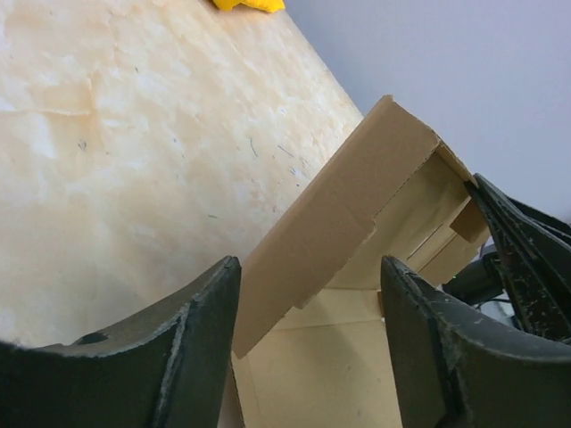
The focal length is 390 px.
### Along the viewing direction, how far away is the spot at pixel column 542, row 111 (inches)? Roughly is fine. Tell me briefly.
Close to 28 inches.

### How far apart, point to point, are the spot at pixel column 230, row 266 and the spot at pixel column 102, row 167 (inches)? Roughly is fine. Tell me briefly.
Close to 4 inches.

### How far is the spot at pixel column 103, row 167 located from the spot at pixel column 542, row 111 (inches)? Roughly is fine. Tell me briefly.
approx 32 inches

